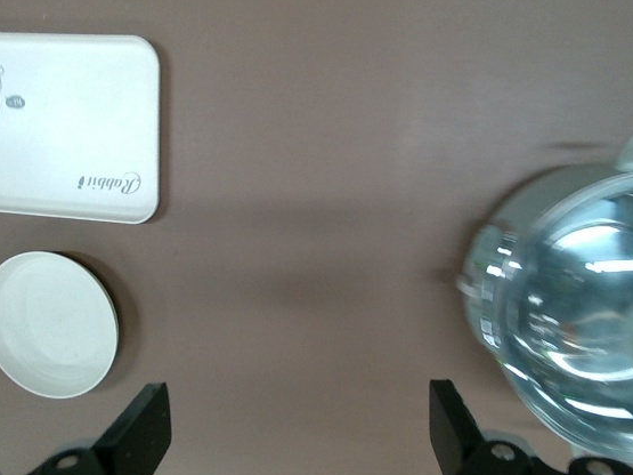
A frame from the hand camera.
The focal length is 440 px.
greater camera distance (the surface at (302, 199), the surface at (592, 179)): the surface at (302, 199)
